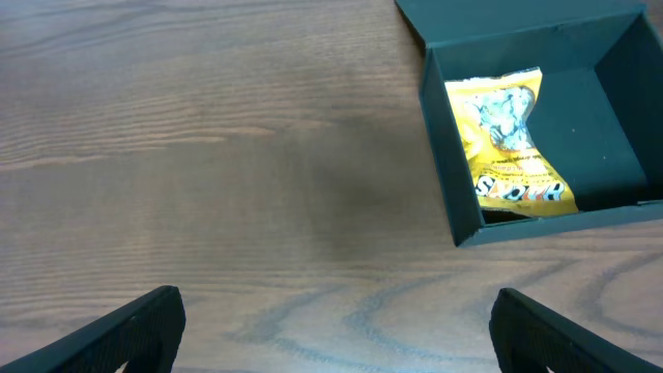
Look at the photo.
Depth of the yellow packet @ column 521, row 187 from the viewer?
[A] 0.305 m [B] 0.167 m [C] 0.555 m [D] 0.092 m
A
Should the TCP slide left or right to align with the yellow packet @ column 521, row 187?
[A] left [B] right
B
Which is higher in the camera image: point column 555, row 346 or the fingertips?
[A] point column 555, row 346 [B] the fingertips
B
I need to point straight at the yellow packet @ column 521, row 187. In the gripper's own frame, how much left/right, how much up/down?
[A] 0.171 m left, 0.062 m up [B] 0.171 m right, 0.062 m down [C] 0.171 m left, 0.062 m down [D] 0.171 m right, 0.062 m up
B
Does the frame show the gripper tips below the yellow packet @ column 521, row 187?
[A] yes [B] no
A
